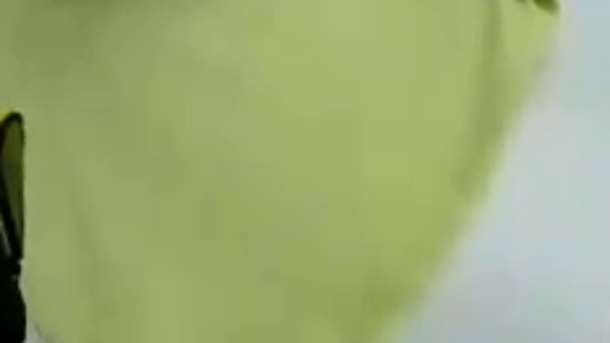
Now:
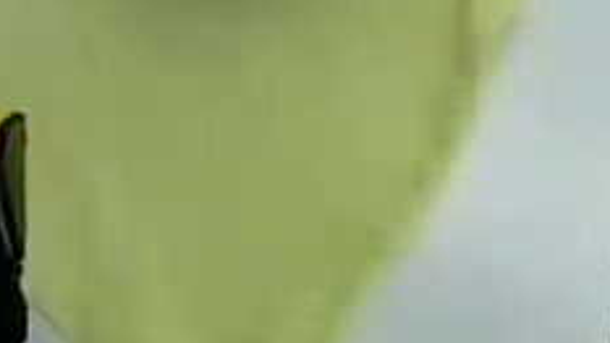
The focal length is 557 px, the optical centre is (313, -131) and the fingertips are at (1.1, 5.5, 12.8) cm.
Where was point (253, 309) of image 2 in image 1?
[266, 340]
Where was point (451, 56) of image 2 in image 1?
[477, 91]
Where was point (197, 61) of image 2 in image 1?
[209, 91]
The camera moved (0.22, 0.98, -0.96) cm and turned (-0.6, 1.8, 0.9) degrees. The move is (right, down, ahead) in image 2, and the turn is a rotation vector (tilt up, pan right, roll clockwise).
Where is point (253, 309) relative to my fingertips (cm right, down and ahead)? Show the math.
Match in image 1: (266, 340)
Lens distortion: too large to triangulate
Estimated depth ≈ 14.1 cm
Right of the camera ≈ -2.0 cm
Down from the camera ≈ 14.6 cm
Offset = (right, down, depth) − fingertips = (-2.0, 14.6, 14.1) − (1.1, 5.5, 12.8) = (-3.1, 9.1, 1.3) cm
If I closed now, would that point be between the fingertips? no
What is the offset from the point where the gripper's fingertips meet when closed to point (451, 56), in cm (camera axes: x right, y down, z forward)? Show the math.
Match in image 1: (477, 91)
Lens distortion: too large to triangulate
Estimated depth ≈ 21.3 cm
Right of the camera ≈ 5.6 cm
Down from the camera ≈ 7.6 cm
Offset = (right, down, depth) − fingertips = (5.6, 7.6, 21.3) − (1.1, 5.5, 12.8) = (4.5, 2.1, 8.5) cm
If I closed now, would that point be between the fingertips? no
